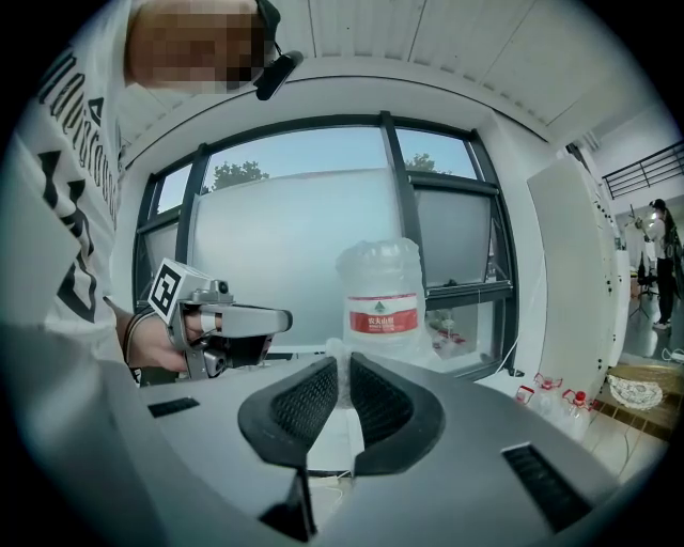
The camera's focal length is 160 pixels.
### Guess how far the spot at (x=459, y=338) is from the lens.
140.8 cm.

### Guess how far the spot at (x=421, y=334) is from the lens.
42.0 cm.

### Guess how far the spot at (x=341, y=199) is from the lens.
102.0 cm.

